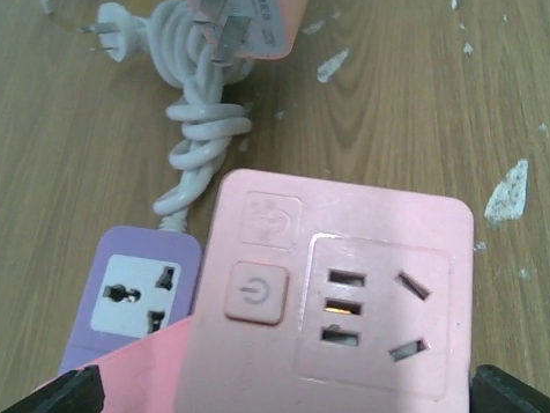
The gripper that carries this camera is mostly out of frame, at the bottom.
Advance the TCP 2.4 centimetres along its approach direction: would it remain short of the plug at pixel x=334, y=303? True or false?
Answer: False
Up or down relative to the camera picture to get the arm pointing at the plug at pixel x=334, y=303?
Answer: up
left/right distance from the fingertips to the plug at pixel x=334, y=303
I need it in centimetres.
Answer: 1.1 right
